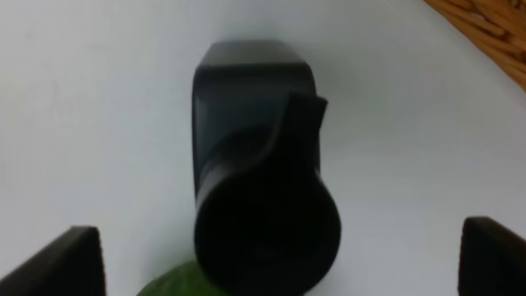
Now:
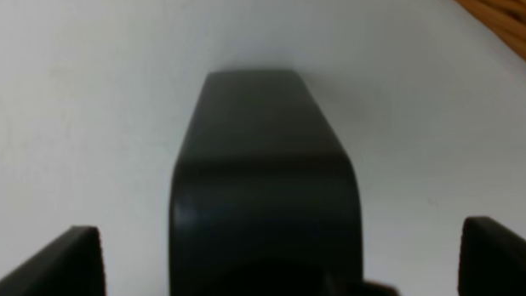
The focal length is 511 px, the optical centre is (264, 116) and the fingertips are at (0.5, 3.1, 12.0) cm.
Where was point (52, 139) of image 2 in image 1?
[86, 98]
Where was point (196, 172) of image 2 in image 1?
[209, 75]
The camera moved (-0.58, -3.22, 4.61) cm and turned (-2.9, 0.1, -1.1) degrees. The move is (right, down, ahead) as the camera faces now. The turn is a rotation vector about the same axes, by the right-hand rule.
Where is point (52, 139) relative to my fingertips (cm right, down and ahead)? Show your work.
Same point in image 1: (86, 98)
Lens distortion: small
With the camera's turn undone = (86, 98) rotated by (2.9, -0.1, 1.1) degrees = (85, 69)
Disparity in y = 69 − 139 = -70 px
Pixels from centre = 69 − 116 = -47 px
Depth = (focal length × move down − pixels from centre × move ahead) / disparity = (511 × (-3.22) − (-47) × 4.61) / (-70) = (-1645.42 − (-216.67)) / (-70) = -1428.75 / (-70) = 20.4 cm
Right of the camera ≈ -8.3 cm
Down from the camera ≈ 0.9 cm
From the fingertips = (right, down, depth) − fingertips = (-8.3, 0.9, 20.4) − (0.5, 3.1, 12.0) = (-8.8, -2.2, 8.4) cm
Between the fingers? no
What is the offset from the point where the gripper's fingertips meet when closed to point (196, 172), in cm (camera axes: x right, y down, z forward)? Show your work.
Same point in image 1: (209, 75)
Lens distortion: small
With the camera's turn undone = (209, 75) rotated by (2.9, -0.1, 1.1) degrees = (209, 48)
Disparity in y = 48 − 172 = -124 px
Pixels from centre = 48 − 116 = -68 px
Depth = (focal length × move down − pixels from centre × move ahead) / disparity = (511 × (-3.22) − (-68) × 4.61) / (-124) = (-1645.42 − (-313.48)) / (-124) = -1331.94 / (-124) = 10.7 cm
Right of the camera = (x − centre x) × depth / focal length = (196 − 264) × 10.7 / 511 = -1.4 cm
Down from the camera = (y − centre y) × depth / focal length = (172 − 116) × 10.7 / 511 = 1.2 cm
From the fingertips = (right, down, depth) − fingertips = (-1.4, 1.2, 10.7) − (0.5, 3.1, 12.0) = (-1.9, -1.9, -1.3) cm
Between the fingers? no
